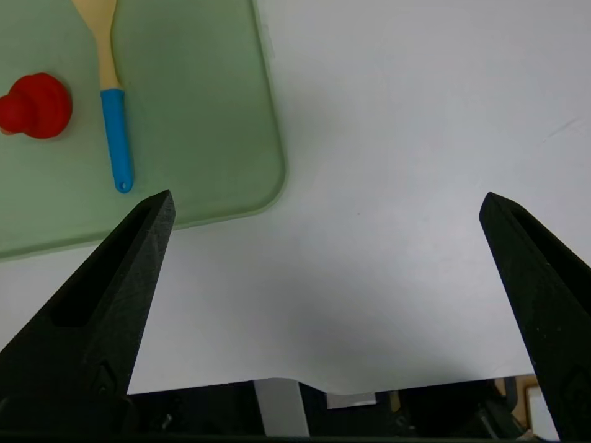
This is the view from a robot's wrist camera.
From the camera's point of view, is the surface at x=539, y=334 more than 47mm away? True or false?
True.

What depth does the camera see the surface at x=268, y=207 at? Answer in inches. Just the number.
12.4

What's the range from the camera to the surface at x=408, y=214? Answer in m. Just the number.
0.309

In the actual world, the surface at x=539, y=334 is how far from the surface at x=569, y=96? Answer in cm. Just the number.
26.7

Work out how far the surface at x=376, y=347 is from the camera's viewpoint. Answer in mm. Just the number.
332

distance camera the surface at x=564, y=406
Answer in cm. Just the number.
8.0

